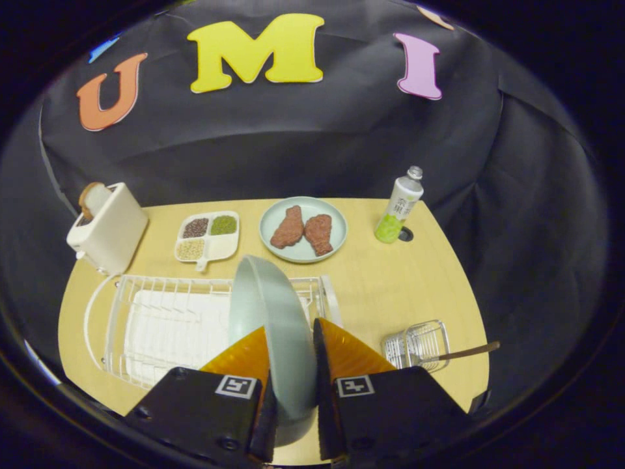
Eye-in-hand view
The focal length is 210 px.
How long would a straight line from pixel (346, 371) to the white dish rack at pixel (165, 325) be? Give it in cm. About 39.4 centimetres.
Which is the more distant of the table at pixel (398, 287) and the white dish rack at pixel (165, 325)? The table.
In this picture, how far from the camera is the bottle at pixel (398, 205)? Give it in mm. About 409 millimetres.
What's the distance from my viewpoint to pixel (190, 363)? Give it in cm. About 25.0 centimetres.
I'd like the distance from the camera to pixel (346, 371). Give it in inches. About 2.9 inches.
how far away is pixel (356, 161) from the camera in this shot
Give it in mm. About 633 millimetres.
